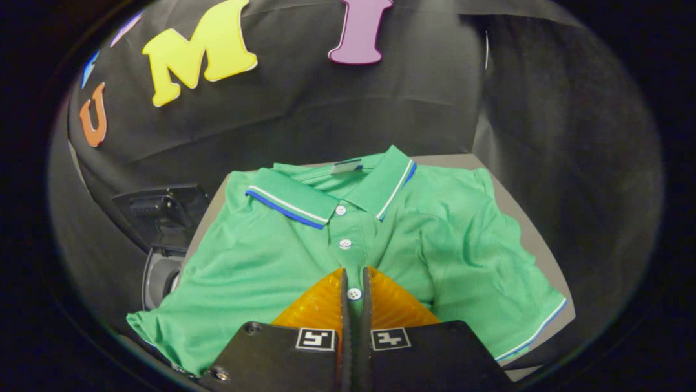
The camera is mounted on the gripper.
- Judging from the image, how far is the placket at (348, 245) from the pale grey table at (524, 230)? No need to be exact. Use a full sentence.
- Measured in 3D, the distance from the placket at (348, 245) to the pale grey table at (524, 230) is 17 cm.
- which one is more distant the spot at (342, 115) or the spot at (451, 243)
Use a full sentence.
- Between the spot at (342, 115) and the spot at (451, 243), the one lying at greater depth is the spot at (342, 115).
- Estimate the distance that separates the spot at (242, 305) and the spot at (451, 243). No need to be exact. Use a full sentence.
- The distance from the spot at (242, 305) to the spot at (451, 243) is 17 cm.
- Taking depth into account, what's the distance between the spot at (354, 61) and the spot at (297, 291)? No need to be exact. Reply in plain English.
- Straight-line distance, the spot at (354, 61) to the spot at (297, 291): 57 cm.
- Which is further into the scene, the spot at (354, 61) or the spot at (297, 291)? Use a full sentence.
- Ranking the spot at (354, 61) and the spot at (297, 291) by depth, the farther comes out as the spot at (354, 61).
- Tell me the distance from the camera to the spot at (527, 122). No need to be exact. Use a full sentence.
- In this image, the depth of the spot at (527, 122) is roughly 32 cm.
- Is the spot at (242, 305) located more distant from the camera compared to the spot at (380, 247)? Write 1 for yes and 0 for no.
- 0
